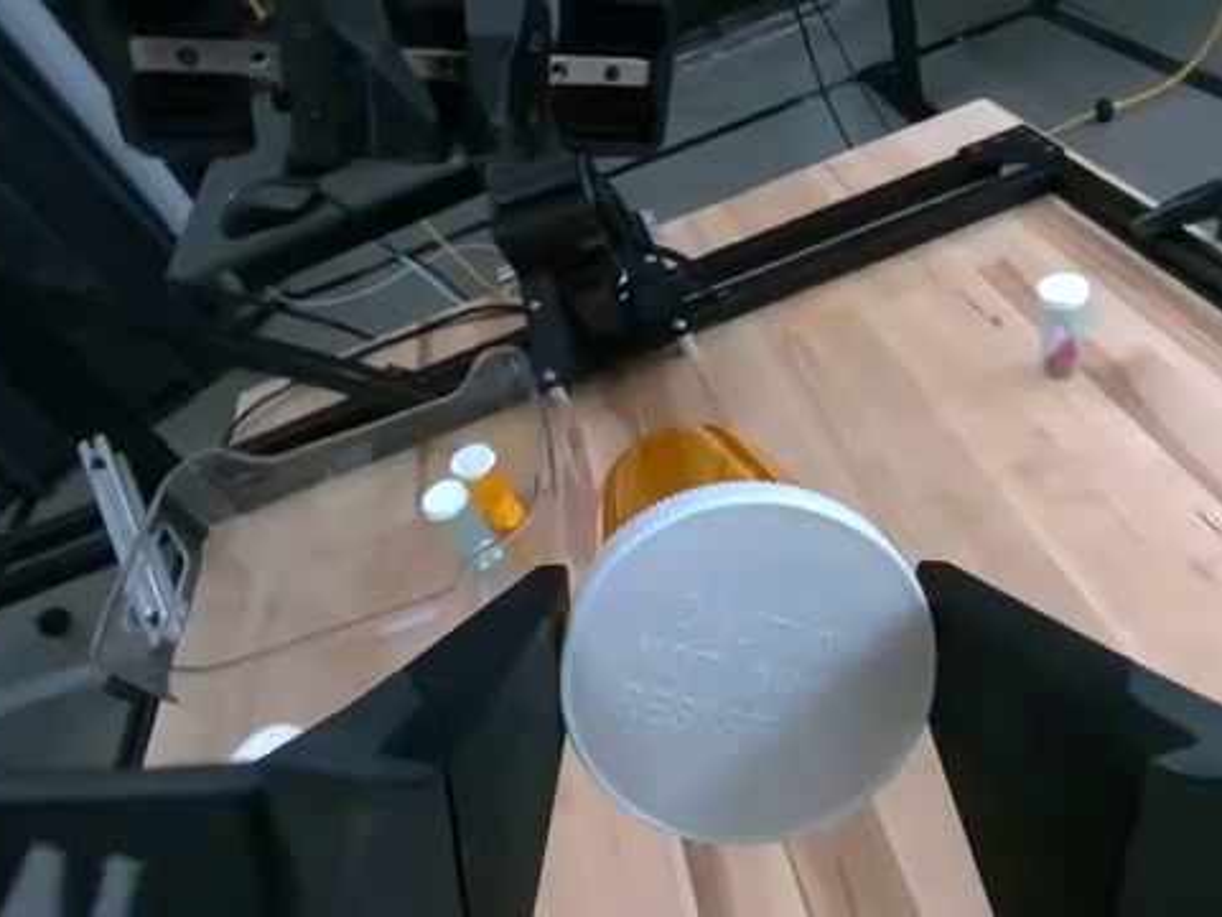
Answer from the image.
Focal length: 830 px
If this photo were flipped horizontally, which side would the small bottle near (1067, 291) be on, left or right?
left

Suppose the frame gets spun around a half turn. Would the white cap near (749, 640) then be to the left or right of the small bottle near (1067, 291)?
right

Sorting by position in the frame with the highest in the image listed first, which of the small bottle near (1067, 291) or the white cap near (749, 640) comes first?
the small bottle

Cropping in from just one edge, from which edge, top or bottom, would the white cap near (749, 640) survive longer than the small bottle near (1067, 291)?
top

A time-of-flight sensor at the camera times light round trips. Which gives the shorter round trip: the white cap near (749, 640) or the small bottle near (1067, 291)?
the white cap

